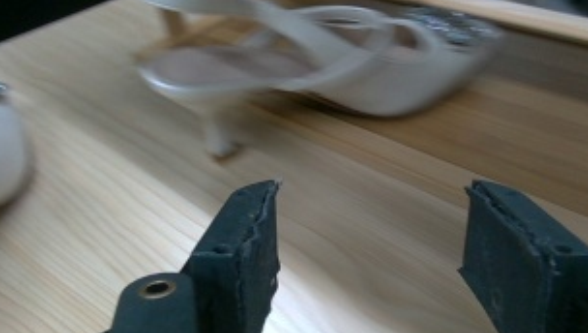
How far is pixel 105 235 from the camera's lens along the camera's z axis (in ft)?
0.778

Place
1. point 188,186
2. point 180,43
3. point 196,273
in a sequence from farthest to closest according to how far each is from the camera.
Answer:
point 180,43 → point 188,186 → point 196,273

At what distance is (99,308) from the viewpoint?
203 millimetres

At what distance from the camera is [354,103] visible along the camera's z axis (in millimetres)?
263

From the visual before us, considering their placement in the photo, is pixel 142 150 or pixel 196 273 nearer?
pixel 196 273

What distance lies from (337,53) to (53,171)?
0.195 m

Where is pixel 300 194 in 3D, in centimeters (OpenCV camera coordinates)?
(0.5, 1.6, 23.8)

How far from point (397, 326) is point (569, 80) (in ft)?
0.745

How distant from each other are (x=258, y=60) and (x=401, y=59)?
0.085 metres

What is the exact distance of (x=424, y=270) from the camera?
0.191 metres

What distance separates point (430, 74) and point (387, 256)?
12.4 cm

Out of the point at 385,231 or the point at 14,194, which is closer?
the point at 385,231

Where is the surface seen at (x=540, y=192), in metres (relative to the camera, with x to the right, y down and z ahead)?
(0.132, 0.014, 0.211)

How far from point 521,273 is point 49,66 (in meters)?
0.421

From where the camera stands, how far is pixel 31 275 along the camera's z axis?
22.4 centimetres

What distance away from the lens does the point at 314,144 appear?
26.9 centimetres

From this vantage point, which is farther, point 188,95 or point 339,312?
point 188,95

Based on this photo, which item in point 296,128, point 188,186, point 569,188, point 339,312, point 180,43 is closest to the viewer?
point 339,312

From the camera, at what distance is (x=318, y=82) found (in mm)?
240

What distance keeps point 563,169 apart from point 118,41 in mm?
387

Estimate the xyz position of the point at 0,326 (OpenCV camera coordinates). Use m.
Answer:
(-0.134, 0.074, 0.204)

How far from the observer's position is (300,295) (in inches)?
7.52

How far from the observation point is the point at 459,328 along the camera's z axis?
16.9cm
